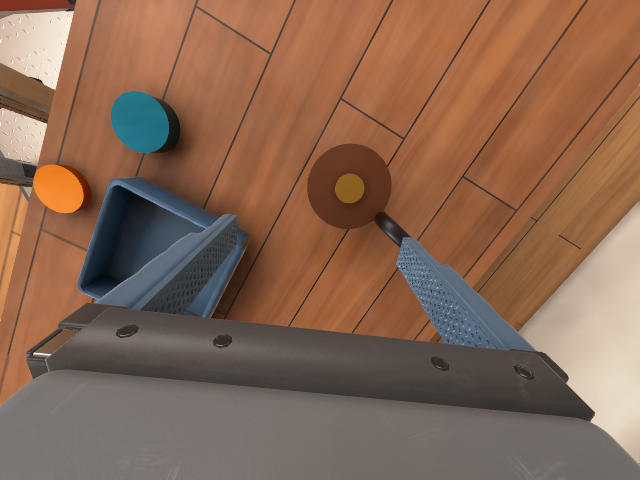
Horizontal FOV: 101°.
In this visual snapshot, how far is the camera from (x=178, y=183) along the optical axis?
373mm

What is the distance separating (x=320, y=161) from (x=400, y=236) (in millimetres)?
124

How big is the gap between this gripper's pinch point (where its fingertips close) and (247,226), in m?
0.214

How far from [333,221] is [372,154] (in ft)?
0.294

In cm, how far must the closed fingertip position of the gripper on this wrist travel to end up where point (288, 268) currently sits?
21.4

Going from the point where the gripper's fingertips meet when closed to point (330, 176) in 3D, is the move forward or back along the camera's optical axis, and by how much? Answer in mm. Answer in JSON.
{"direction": "forward", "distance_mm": 100}

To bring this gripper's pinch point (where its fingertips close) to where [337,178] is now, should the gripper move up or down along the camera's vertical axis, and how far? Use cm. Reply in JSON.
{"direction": "up", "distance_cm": 7.2}

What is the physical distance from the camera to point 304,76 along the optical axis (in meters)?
0.334

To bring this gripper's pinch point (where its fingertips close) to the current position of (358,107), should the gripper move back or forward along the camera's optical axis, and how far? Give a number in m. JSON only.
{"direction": "forward", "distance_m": 0.136}

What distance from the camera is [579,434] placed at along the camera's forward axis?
5.7 centimetres

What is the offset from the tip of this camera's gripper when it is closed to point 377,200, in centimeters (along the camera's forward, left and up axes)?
(10.8, -6.9, 4.8)

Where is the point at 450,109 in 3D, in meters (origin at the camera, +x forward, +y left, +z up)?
(0.345, -0.171, 0.171)

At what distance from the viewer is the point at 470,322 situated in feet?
0.378

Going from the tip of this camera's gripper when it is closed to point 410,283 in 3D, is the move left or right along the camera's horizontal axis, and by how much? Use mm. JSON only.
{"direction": "right", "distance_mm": 63}

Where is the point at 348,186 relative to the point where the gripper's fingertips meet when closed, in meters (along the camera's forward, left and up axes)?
(0.098, -0.033, 0.063)

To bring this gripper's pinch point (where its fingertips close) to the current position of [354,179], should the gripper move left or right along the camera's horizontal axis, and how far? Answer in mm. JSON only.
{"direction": "right", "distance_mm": 40}

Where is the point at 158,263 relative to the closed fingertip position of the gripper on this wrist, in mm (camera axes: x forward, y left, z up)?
(-89, 73, -10)

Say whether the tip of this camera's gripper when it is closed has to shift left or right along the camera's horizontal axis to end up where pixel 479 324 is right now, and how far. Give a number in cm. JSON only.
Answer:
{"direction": "right", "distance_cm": 6.7}

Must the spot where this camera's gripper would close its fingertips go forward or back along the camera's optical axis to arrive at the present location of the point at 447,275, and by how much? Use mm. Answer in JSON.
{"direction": "back", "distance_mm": 59}

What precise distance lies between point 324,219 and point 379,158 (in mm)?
95
